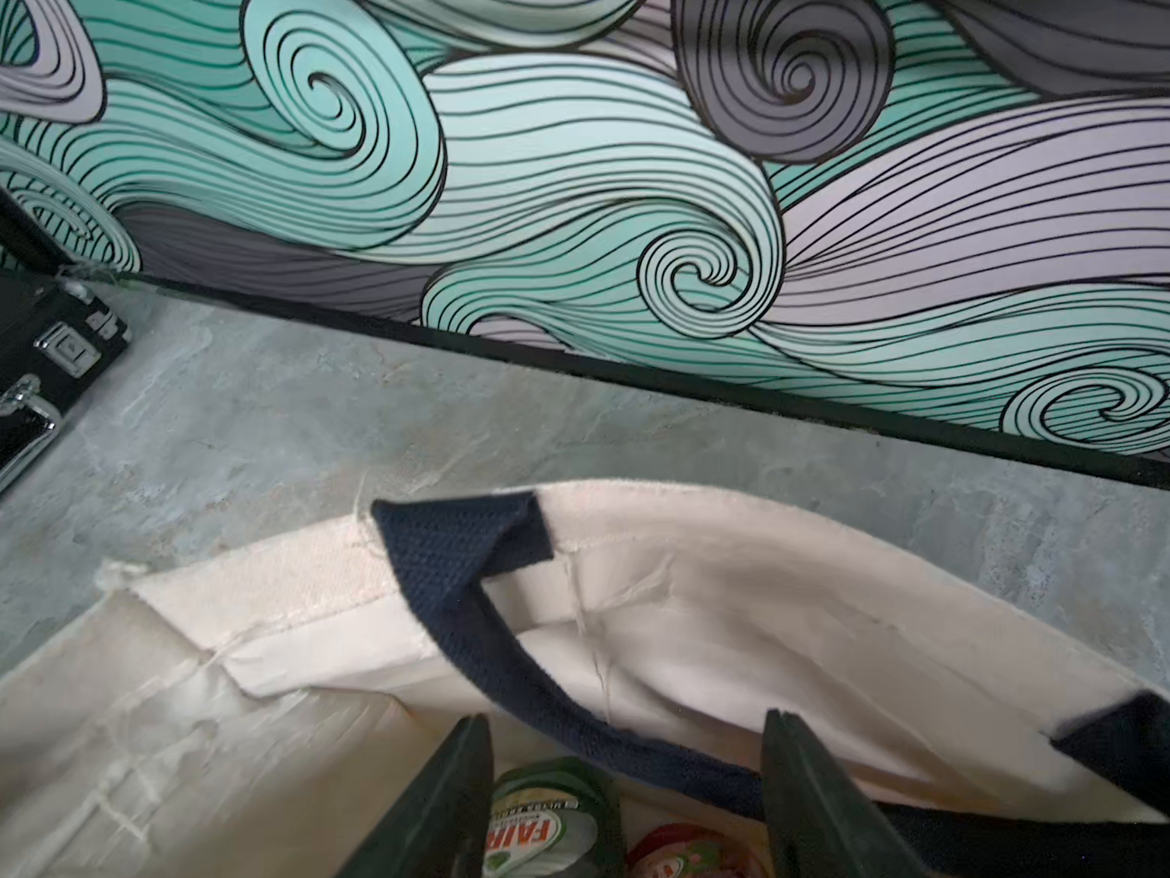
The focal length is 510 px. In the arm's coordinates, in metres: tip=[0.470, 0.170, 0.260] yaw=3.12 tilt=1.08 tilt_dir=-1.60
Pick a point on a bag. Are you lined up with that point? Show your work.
Bag: at (631, 576)
Where the gripper would land if lowered straight down: (615, 810)
Offset right in the image ≈ 0.004 m
Offset up in the image ≈ 0.047 m
Image right, in the arm's axes = (cos(yaw), sin(yaw)) = (cos(3.12), sin(3.12)) = (-1.000, 0.022)
Image up, in the arm's axes = (-sin(yaw), cos(yaw)) = (-0.022, -1.000)
Move = offset right × image right + offset up × image up = 0.004 × (-1.000, 0.022) + 0.047 × (-0.022, -1.000) = (-0.005, -0.047) m
Goal = tip + move = (0.470, 0.170) + (-0.005, -0.047) = (0.465, 0.123) m
Distance to move = √((-0.005)² + (-0.047)²) = 0.047 m
Lined up (within 0.02 m)? 0.047 ≥ 0.02, so no
